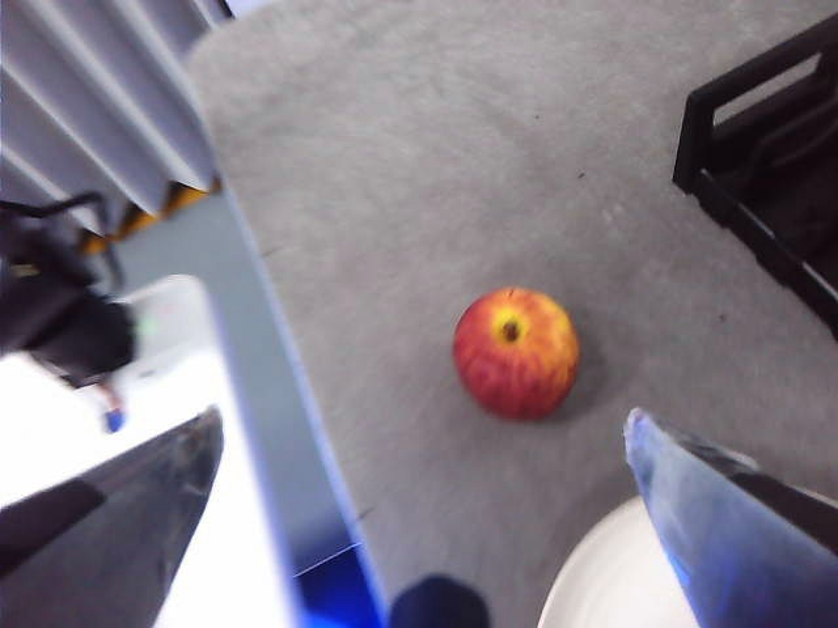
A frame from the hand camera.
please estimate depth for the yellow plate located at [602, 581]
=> 30.3 cm
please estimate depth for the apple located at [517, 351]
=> 31.2 cm
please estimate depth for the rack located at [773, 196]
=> 37.7 cm
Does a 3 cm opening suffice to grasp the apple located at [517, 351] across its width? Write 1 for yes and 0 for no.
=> 0
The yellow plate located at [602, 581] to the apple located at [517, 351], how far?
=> 12.5 cm
